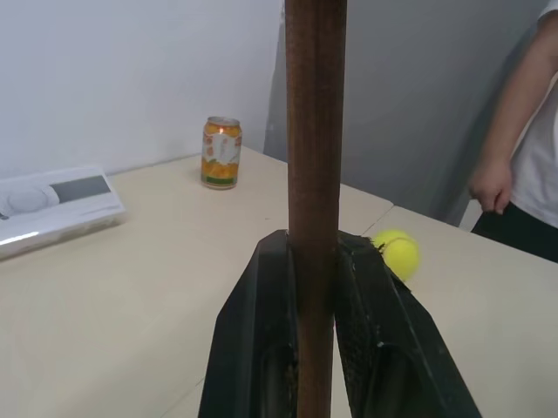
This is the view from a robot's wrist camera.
Between the surface at [300, 52] and the person at [523, 166], the distance is 0.876 metres.
The camera is separated from the surface at [356, 281] by 0.071 metres.
The distance from the camera to the person at [523, 166] is 0.758 metres.
The vector from the surface at [334, 206] to the surface at [540, 222] has a length of 0.872 metres.
The front-to-back separation from the surface at [309, 84] back to the surface at [208, 133] is 0.471 metres.
The camera sees the surface at [503, 194] at a depth of 0.736 metres.
